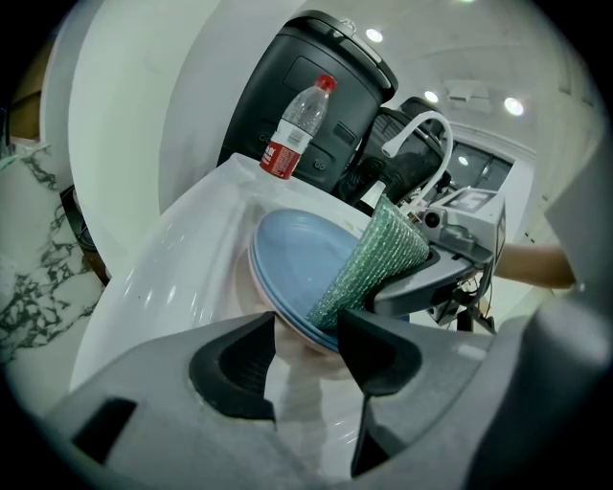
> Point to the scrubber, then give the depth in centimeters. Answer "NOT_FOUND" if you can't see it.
371,260, 9.4 cm
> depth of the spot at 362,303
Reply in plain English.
Relative to the camera, the spot at 362,303 sits at a depth of 10.5 cm.
